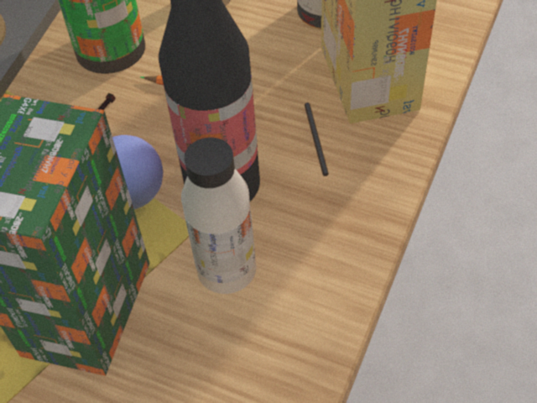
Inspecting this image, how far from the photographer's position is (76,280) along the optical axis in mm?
479

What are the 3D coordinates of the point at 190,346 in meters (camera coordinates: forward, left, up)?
(0.570, 0.053, -0.100)

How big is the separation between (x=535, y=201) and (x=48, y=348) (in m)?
1.01

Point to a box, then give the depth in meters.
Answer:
[65, 235], 0.452 meters

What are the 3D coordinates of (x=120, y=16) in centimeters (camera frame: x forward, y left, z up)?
(69.0, 12.3, 15.4)

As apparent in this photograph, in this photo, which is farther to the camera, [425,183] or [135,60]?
[135,60]

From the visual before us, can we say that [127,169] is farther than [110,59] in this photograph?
No

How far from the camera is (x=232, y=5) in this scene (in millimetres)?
778

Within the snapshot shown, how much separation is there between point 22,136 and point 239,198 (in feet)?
0.45

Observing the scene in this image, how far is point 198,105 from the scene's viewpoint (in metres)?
0.54

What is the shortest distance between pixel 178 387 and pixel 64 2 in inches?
13.00

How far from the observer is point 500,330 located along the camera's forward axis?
1.23 meters

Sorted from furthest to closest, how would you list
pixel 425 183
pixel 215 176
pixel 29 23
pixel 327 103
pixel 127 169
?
pixel 29 23 → pixel 327 103 → pixel 425 183 → pixel 127 169 → pixel 215 176

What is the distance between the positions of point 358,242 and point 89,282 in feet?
0.69

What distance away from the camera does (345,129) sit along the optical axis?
680 mm

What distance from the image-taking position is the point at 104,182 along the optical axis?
495 mm

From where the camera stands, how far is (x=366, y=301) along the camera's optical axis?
0.58 metres

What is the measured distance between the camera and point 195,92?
53.0cm
